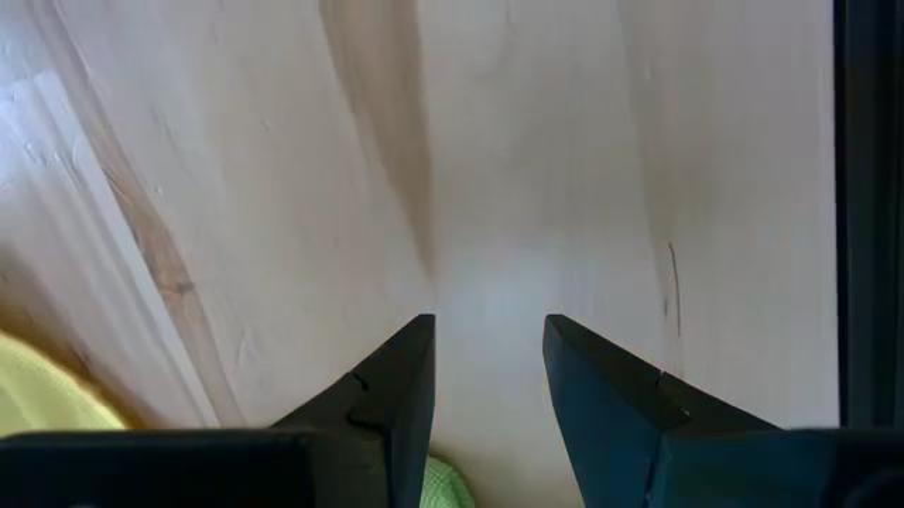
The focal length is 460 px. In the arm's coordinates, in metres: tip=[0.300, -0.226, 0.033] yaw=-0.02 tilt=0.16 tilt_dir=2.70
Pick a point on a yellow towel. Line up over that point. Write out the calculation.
Yellow towel: at (48, 402)
Spot straight below the gripper: (505, 282)
Offset right in the picture ~ -0.177 m
Offset up in the picture ~ -0.056 m
Picture right, in the arm's axes = (cos(yaw), sin(yaw)) = (cos(-0.02), sin(-0.02)) = (1.000, -0.020)
Picture up, in the arm's axes = (-sin(yaw), cos(yaw)) = (0.020, 1.000)
Move = offset right * picture right + offset up * picture up = -0.177 * (1.000, -0.020) + (-0.056) * (0.020, 1.000) = (-0.178, -0.052) m
Target = tip + move = (0.300, -0.226) + (-0.178, -0.052) = (0.122, -0.278) m
Length of the move = sqrt((-0.178)**2 + (-0.052)**2) = 0.185 m
Lined up before the move (within 0.02 m)? 0.185 >= 0.02, so no
